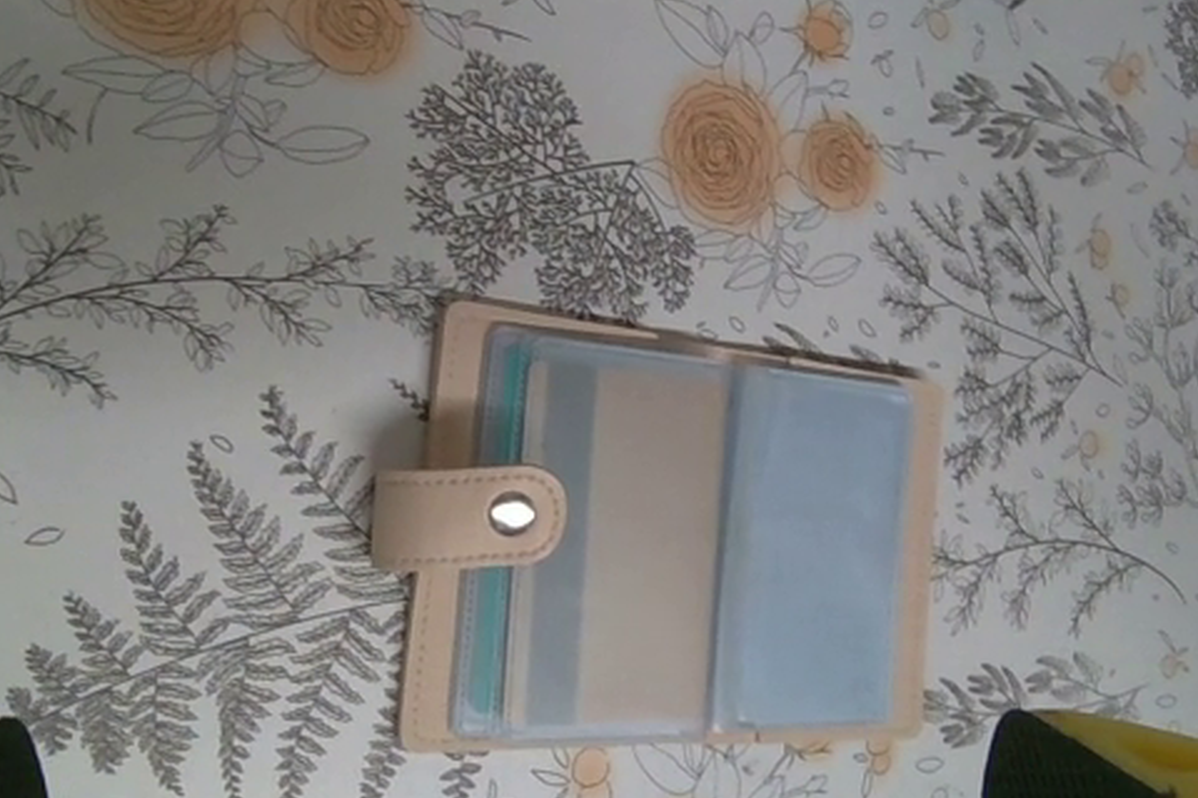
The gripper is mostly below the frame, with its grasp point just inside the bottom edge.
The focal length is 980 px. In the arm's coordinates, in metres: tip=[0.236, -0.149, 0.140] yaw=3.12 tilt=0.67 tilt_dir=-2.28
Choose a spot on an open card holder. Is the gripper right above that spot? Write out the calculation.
Open card holder: at (672, 529)
Spot straight below the gripper: (243, 597)
Gap right in the picture ~ 0.104 m
Gap up in the picture ~ 0.010 m
Picture right, in the arm's axes = (cos(yaw), sin(yaw)) = (cos(3.12), sin(3.12)) = (-1.000, 0.022)
Picture up, in the arm's axes = (-sin(yaw), cos(yaw)) = (-0.022, -1.000)
Move = gap right * picture right + gap up * picture up = 0.104 * (-1.000, 0.022) + 0.010 * (-0.022, -1.000) = (-0.104, -0.008) m
New position = tip + move = (0.236, -0.149) + (-0.104, -0.008) = (0.132, -0.157) m
Distance to move = sqrt((-0.104)**2 + (-0.008)**2) = 0.104 m
Lined up (within 0.02 m)? 0.104 >= 0.02, so no
